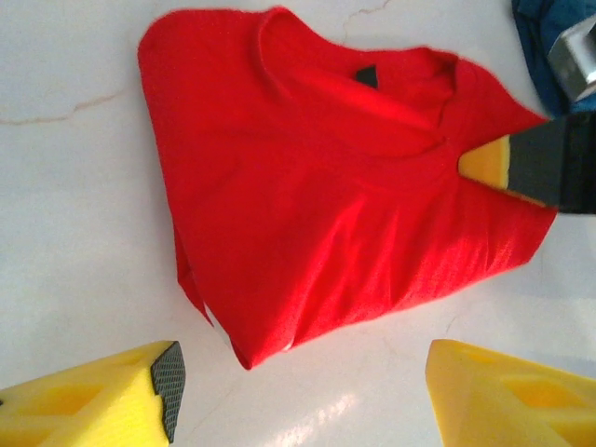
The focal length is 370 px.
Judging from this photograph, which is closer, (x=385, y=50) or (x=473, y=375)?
(x=473, y=375)

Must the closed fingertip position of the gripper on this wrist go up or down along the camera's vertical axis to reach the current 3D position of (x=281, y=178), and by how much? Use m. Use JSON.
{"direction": "up", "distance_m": 0.058}

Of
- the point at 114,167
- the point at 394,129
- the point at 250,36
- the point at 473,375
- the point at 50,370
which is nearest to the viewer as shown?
the point at 473,375

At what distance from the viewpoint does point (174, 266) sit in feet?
0.603

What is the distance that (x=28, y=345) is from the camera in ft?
0.496

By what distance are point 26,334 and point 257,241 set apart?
104 mm

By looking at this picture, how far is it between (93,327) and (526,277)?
1.118 ft

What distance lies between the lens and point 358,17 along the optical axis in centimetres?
27.0

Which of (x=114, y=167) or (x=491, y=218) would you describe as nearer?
(x=114, y=167)

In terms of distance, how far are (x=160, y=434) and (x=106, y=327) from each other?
102 millimetres

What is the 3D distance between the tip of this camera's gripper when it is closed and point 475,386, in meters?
0.040

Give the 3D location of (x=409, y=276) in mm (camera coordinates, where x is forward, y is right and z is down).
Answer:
(219, 66, 32)

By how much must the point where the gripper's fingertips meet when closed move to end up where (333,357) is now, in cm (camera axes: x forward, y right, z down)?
(12.7, 2.0, 4.6)

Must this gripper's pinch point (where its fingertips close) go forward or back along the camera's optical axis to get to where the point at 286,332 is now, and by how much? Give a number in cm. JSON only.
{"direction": "forward", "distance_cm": 6.7}

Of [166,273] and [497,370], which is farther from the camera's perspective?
[166,273]

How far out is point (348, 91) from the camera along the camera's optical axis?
22.7cm

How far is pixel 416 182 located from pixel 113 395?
21.6 cm

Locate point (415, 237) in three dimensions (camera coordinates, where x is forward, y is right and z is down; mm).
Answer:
(230, 74, 9)

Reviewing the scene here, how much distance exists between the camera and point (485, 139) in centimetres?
27.6

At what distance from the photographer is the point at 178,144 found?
0.177 meters

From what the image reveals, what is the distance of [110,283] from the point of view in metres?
0.169

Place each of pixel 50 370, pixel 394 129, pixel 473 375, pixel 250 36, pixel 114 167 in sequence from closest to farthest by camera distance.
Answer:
pixel 473 375 < pixel 50 370 < pixel 114 167 < pixel 250 36 < pixel 394 129

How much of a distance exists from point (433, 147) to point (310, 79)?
101 millimetres

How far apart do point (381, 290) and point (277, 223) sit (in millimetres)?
73

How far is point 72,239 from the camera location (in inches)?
6.45

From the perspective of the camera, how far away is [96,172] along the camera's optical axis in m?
0.172

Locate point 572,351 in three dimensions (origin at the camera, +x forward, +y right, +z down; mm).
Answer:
(349, 264, 124)
